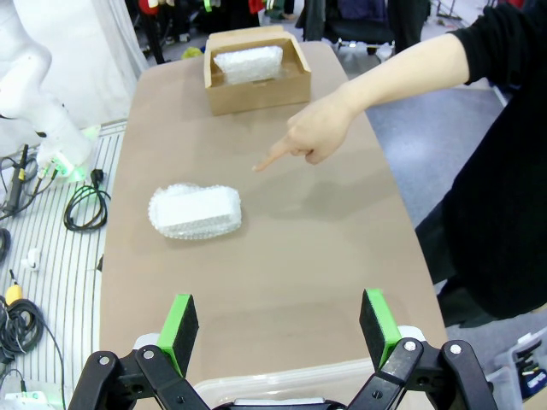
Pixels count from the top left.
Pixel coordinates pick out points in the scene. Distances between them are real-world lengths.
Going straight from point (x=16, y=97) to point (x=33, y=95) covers 6.1 centimeters.
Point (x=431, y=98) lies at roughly 207.9 centimeters from the camera.
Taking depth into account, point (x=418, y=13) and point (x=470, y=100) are 83.0 centimeters apart.
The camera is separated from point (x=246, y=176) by 62.5 centimeters.
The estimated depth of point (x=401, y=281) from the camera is 49.5 centimeters.
